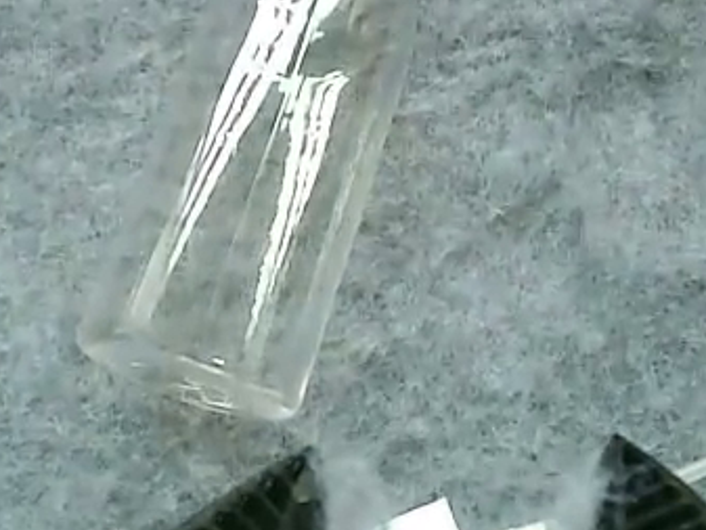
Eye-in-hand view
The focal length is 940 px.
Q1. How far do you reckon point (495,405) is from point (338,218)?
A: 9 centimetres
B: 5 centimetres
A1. B

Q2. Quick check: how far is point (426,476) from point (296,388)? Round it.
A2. 3 centimetres.

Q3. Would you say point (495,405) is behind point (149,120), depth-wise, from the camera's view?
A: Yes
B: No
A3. B

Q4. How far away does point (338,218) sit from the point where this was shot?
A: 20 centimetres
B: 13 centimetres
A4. A

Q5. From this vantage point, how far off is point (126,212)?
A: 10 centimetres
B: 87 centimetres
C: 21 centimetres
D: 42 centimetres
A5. C

